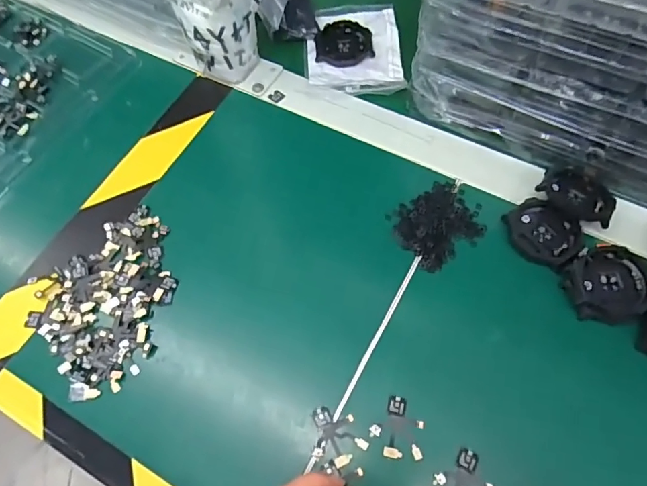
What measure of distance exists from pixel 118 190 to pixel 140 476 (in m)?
0.21

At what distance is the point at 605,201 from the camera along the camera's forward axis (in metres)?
0.36

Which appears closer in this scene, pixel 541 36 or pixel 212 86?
pixel 541 36

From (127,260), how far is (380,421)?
0.21m

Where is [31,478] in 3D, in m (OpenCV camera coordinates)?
(-0.608, 0.490, 0.998)

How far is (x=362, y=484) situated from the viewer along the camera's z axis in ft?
0.92

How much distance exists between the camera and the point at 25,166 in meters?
0.39

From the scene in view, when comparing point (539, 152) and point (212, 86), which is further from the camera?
point (212, 86)

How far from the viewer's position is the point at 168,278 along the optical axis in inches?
13.58

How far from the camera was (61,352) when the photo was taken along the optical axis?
324 millimetres

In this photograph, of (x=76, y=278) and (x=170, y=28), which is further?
(x=170, y=28)

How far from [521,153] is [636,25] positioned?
111mm

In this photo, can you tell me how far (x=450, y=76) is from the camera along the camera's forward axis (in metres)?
0.36

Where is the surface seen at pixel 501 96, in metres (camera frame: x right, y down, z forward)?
(0.133, -0.110, 0.360)

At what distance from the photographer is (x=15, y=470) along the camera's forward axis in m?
1.00

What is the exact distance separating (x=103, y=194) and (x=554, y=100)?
0.35m

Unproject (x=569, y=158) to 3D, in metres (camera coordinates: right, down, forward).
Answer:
(0.195, -0.067, 0.379)

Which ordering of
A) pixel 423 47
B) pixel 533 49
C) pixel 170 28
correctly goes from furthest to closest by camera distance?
1. pixel 170 28
2. pixel 423 47
3. pixel 533 49

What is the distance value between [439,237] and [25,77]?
1.298ft

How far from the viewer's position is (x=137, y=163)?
0.40m

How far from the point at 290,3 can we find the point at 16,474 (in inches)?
42.64

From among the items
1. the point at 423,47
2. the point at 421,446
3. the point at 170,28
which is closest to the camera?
the point at 421,446

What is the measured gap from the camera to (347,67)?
17.48 inches
